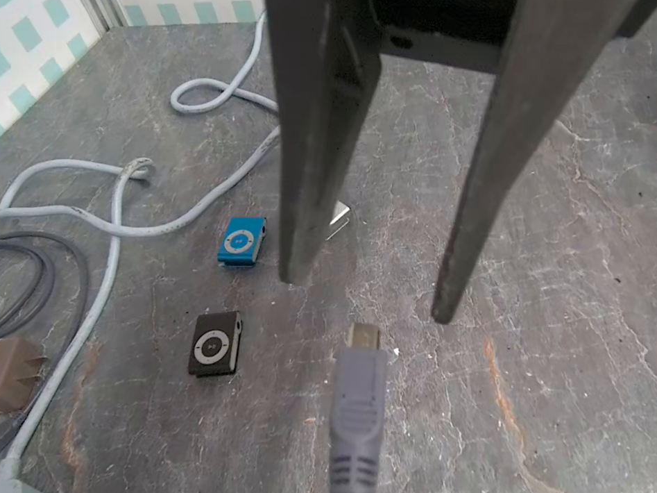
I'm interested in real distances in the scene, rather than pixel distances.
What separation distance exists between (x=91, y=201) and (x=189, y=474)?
27.9cm

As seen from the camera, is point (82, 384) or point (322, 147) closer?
point (322, 147)

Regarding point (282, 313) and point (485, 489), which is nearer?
point (485, 489)

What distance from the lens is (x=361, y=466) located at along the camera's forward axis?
85 millimetres

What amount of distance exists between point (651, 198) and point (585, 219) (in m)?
0.051

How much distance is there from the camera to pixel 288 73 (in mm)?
111

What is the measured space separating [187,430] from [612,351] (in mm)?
256

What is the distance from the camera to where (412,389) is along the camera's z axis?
269mm

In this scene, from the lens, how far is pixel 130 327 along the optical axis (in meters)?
0.341

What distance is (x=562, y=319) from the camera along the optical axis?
280 millimetres

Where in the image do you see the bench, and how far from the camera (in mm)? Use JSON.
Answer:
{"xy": [617, 453], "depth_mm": 226}

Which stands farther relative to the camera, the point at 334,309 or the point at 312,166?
the point at 334,309

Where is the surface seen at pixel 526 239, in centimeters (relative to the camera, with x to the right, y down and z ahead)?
(14.1, -0.4, 32.4)

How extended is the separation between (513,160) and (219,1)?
67.4 cm

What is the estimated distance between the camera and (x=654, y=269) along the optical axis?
29.0cm

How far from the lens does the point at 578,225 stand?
324mm

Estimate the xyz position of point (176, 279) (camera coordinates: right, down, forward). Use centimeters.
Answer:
(-11.5, 2.4, 36.2)

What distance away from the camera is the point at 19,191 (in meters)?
0.475
